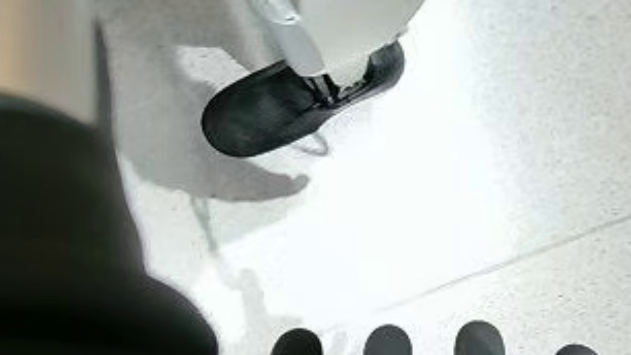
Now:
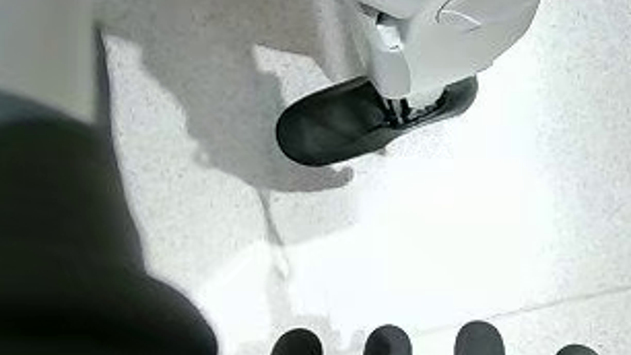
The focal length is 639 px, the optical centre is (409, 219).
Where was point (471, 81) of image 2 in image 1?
[395, 51]
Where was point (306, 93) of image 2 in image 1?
[227, 84]
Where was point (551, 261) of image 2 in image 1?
[501, 220]
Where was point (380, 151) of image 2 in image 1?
[314, 134]
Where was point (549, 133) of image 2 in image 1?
[482, 93]
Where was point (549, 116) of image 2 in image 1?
[480, 76]
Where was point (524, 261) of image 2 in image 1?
[475, 224]
